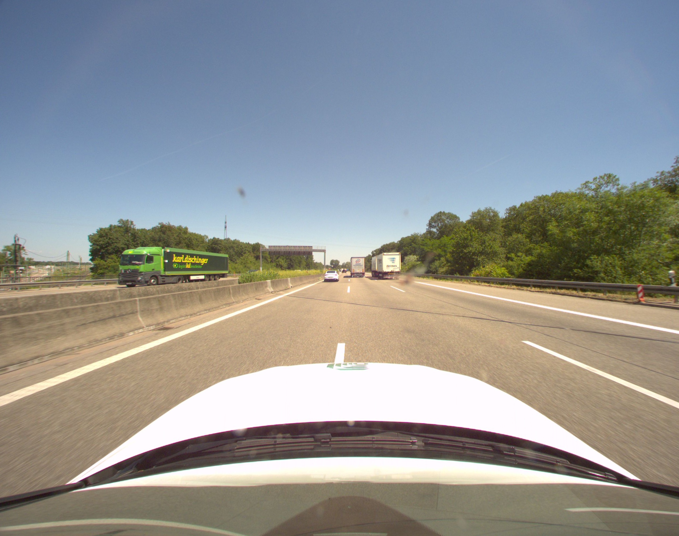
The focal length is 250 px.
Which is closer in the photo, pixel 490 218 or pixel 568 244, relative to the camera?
pixel 568 244

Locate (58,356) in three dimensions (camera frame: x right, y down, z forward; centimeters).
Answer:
(-518, 160, 460)

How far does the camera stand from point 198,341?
214 inches

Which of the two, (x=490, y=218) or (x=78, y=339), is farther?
(x=490, y=218)

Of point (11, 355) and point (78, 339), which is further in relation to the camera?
point (78, 339)

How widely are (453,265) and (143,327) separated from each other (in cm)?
3568

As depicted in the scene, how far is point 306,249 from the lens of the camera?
75354 millimetres

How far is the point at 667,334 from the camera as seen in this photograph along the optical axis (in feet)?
18.0

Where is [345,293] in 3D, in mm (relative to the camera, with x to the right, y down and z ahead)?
(55, 1657, 15903)

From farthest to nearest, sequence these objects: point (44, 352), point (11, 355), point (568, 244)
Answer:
point (568, 244), point (44, 352), point (11, 355)

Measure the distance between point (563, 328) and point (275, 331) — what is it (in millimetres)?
6885

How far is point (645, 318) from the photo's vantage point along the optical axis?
710 centimetres

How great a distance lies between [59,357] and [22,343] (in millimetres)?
531

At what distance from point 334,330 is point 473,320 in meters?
4.06

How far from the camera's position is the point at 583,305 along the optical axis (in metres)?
9.62

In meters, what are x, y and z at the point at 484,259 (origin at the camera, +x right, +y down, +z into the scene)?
(17.69, -0.83, 32.07)

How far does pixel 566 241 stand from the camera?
1683 centimetres

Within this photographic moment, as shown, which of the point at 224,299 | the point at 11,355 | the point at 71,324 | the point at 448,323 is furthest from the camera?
the point at 224,299

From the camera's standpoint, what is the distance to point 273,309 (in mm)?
9919

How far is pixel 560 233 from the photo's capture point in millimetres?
16698

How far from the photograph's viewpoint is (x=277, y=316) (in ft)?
27.3

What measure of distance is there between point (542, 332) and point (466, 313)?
8.25 ft

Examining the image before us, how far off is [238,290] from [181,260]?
21125mm
